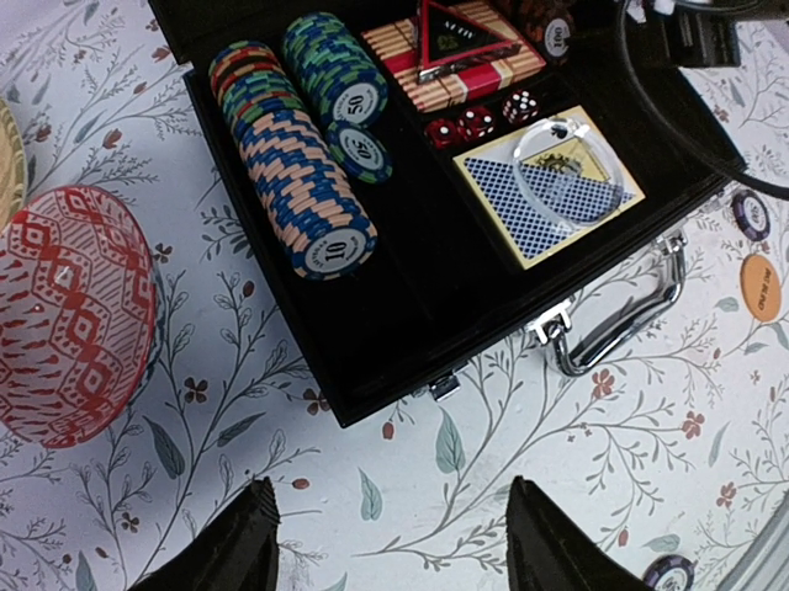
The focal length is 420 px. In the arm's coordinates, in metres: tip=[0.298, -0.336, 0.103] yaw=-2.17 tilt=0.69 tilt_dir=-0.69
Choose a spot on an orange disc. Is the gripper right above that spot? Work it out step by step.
Orange disc: pixel (755, 282)
Where the gripper would land: (378, 449)
Error right in the image ~ 0.261 m
Error up in the image ~ 0.084 m
Image right, in the arm's axes = (cos(yaw), sin(yaw)) = (cos(-2.17), sin(-2.17)) = (-0.564, -0.826)
Image up, in the arm's axes = (-sin(yaw), cos(yaw)) = (0.826, -0.564)
Move = error right * image right + error up * image up = 0.261 * (-0.564, -0.826) + 0.084 * (0.826, -0.564) = (-0.078, -0.263) m
New position = tip + move = (0.298, -0.336) + (-0.078, -0.263) = (0.220, -0.599) m
Distance to move = sqrt((-0.078)**2 + (-0.263)**2) = 0.274 m
Lined up (within 0.02 m)? 0.274 >= 0.02, so no
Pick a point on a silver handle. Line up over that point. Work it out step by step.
Silver handle: pixel (576, 362)
Where the gripper would land: (378, 449)
Error right in the image ~ 0.102 m
Error up in the image ~ 0.040 m
Image right, in the arm's axes = (cos(yaw), sin(yaw)) = (cos(-2.17), sin(-2.17)) = (-0.564, -0.826)
Image up, in the arm's axes = (-sin(yaw), cos(yaw)) = (0.826, -0.564)
Move = error right * image right + error up * image up = 0.102 * (-0.564, -0.826) + 0.040 * (0.826, -0.564) = (-0.024, -0.107) m
New position = tip + move = (0.298, -0.336) + (-0.024, -0.107) = (0.274, -0.443) m
Distance to move = sqrt((-0.024)**2 + (-0.107)**2) = 0.110 m
Lined up before the move (within 0.02 m)? 0.110 >= 0.02, so no
